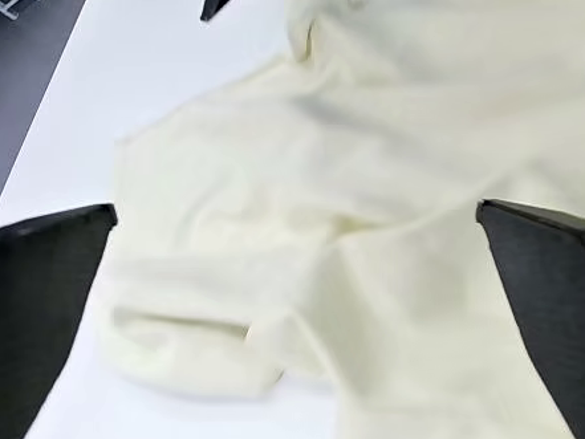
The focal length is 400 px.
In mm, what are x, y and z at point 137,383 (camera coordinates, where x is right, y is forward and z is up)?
(-97, 267, -103)

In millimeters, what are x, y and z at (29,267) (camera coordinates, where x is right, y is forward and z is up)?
(-46, 76, -8)

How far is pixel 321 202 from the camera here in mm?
233

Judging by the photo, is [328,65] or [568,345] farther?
[328,65]

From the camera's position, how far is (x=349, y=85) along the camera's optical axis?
10.59 inches

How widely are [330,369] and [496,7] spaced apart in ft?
0.745

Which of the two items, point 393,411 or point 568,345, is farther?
point 393,411

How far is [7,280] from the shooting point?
70 mm

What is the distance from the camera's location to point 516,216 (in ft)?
0.262

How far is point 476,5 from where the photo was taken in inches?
9.34

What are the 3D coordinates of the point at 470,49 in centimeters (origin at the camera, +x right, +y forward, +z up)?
(10.6, 22.7, 10.1)

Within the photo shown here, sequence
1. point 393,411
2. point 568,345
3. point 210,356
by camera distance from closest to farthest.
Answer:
1. point 568,345
2. point 393,411
3. point 210,356

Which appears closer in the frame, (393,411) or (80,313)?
(80,313)

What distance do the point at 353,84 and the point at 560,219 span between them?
217 mm

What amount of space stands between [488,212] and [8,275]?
9.5cm

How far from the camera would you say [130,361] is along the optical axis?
0.279m

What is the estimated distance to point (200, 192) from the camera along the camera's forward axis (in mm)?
311

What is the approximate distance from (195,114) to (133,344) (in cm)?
19.1

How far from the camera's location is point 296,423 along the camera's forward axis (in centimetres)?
18.9

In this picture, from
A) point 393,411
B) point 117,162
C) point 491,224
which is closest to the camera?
point 491,224

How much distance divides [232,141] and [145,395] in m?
0.182

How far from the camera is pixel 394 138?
8.96 inches

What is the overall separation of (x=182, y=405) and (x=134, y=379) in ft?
0.164
